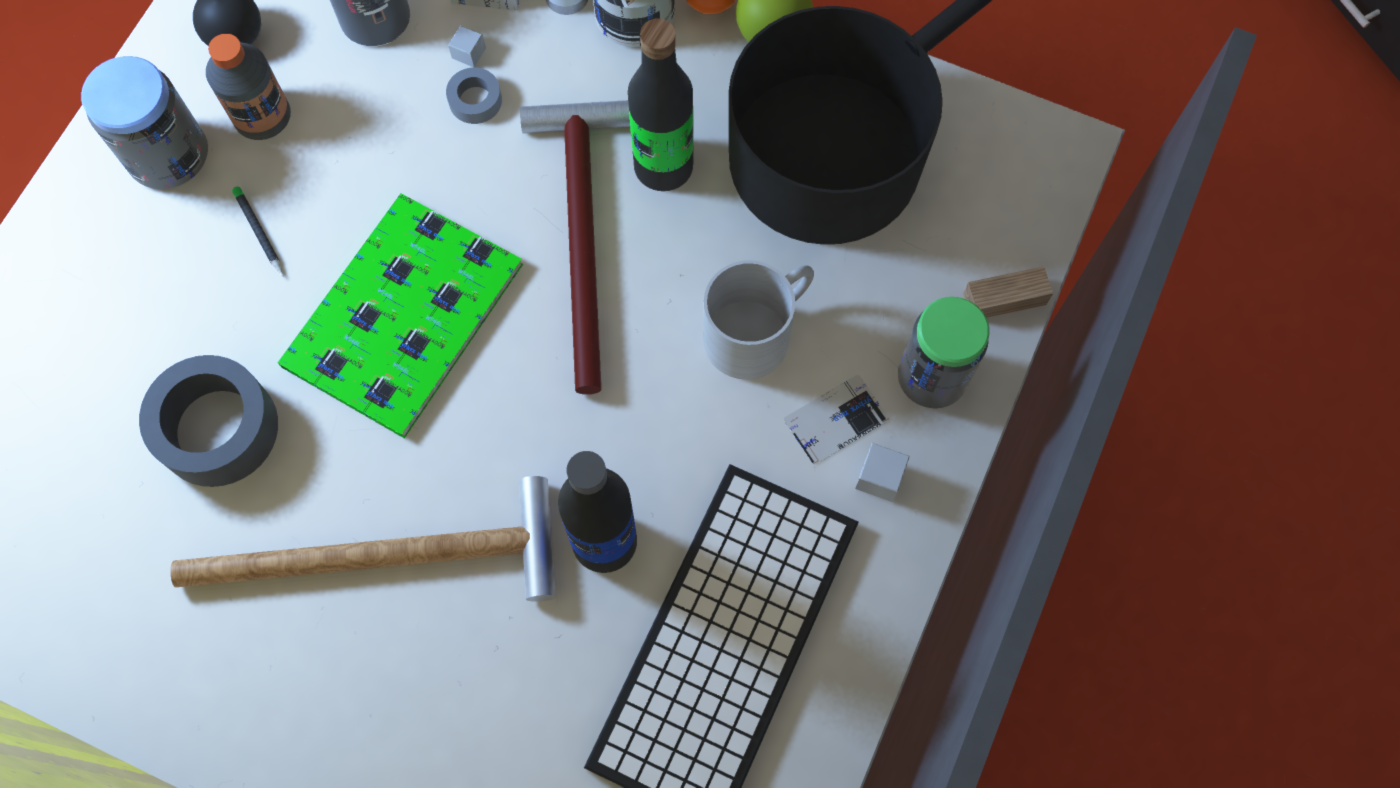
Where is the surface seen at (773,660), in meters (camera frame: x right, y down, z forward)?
(0.065, 0.234, 1.246)

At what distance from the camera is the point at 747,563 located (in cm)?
127.5

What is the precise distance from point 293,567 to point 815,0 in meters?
1.333

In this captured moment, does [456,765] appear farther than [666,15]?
No

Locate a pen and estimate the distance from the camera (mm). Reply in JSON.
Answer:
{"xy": [257, 228], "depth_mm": 1393}

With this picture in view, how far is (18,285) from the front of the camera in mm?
1382

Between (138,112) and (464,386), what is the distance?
1.278 ft

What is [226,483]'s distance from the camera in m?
1.312

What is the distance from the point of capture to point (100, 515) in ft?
4.284

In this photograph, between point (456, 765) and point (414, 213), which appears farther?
point (414, 213)

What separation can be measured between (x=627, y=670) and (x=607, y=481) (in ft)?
0.768

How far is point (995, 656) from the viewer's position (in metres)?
1.076

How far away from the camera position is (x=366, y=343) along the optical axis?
1.348 meters

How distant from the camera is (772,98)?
144.9 centimetres

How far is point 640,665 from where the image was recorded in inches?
49.12

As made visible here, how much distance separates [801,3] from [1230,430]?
3.145ft

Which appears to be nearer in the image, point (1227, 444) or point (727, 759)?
point (727, 759)

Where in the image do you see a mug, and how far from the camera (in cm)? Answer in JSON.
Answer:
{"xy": [750, 316], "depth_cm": 136.9}

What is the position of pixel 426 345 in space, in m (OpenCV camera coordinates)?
(-0.260, -0.046, 1.348)
